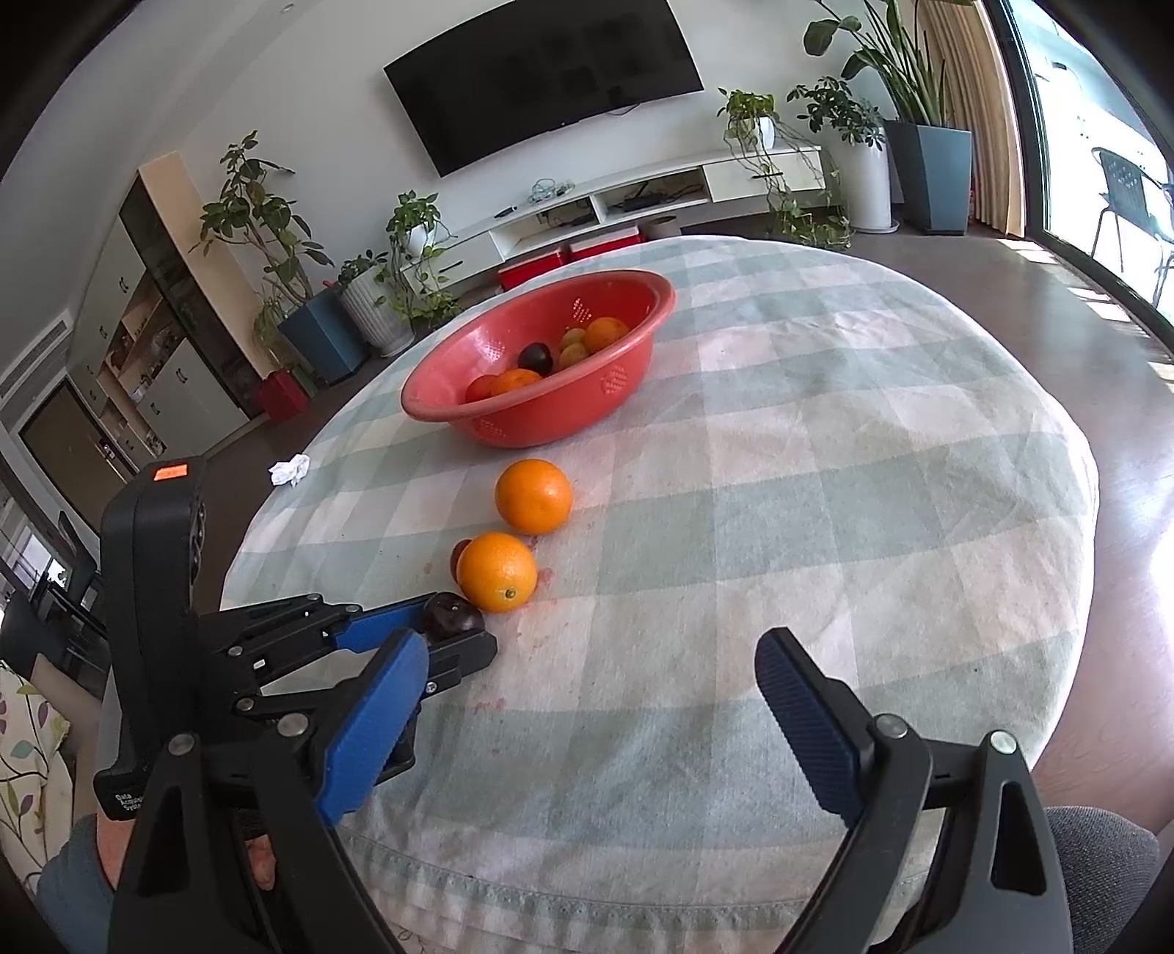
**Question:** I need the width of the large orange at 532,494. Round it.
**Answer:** 4 centimeters.

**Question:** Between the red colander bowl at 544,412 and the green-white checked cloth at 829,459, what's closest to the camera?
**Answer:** The green-white checked cloth.

